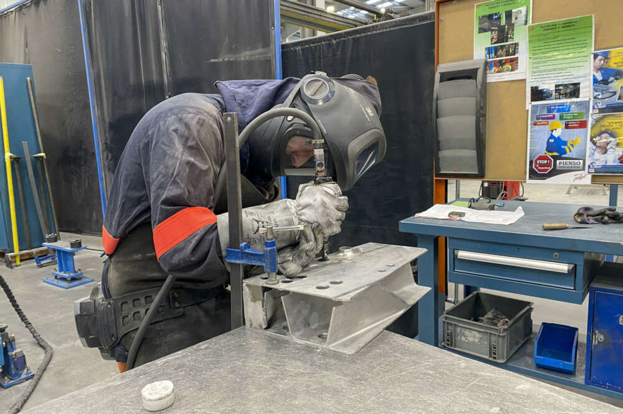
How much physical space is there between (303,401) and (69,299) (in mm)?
3182

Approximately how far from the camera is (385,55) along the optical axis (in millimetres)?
2836

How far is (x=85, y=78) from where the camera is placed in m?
4.86

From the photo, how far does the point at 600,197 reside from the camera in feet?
22.4

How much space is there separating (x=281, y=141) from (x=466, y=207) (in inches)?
47.4

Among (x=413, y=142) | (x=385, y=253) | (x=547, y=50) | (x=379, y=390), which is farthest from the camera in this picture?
(x=413, y=142)

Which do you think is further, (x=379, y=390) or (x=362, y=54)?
(x=362, y=54)

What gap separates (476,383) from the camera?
2.23 ft

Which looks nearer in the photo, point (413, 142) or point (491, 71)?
point (491, 71)

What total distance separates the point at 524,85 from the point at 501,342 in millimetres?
1215

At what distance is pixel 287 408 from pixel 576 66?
2.01 meters

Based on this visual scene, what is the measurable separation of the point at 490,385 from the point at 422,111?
2.29 meters

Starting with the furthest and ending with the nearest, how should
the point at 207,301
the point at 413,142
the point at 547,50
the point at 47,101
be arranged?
the point at 47,101 → the point at 413,142 → the point at 547,50 → the point at 207,301

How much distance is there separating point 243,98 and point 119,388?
820mm

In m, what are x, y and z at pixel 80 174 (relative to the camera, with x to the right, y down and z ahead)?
(-2.82, -0.39, 5.12)

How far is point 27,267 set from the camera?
13.6ft

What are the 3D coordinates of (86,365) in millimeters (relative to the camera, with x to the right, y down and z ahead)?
(-1215, 856, 2275)

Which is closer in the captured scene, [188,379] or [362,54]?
[188,379]

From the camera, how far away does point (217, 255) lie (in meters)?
0.94

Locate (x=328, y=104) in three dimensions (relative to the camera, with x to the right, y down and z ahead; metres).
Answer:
(0.05, -0.28, 1.17)

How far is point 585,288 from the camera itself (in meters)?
1.56

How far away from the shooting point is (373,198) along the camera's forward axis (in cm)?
302

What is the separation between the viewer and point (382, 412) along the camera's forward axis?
0.61 metres
